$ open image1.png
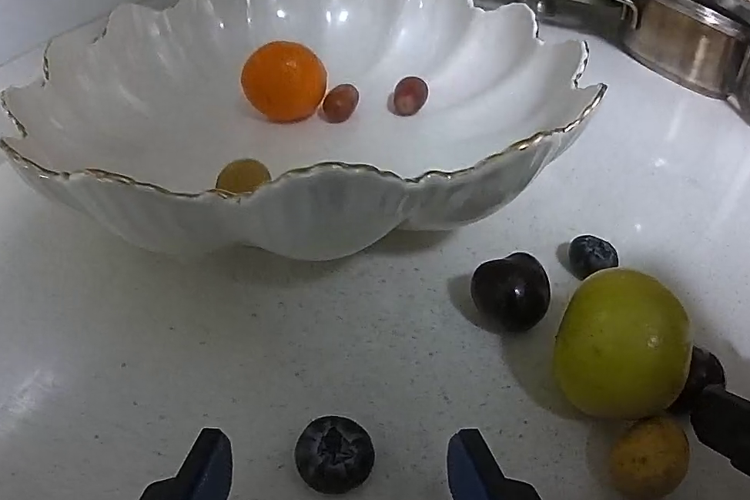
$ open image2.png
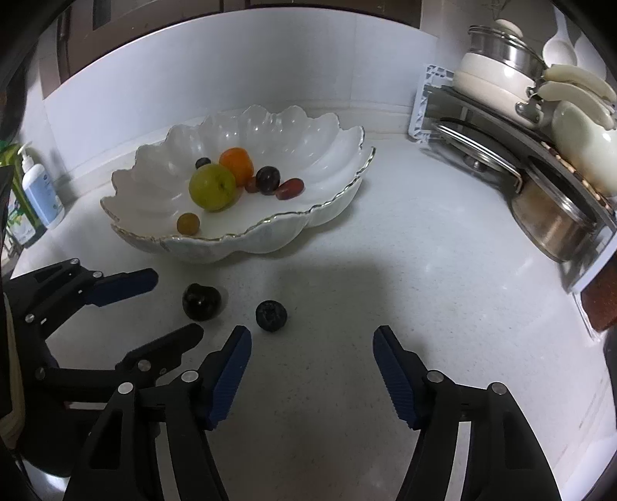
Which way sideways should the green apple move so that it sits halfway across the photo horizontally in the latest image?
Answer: right
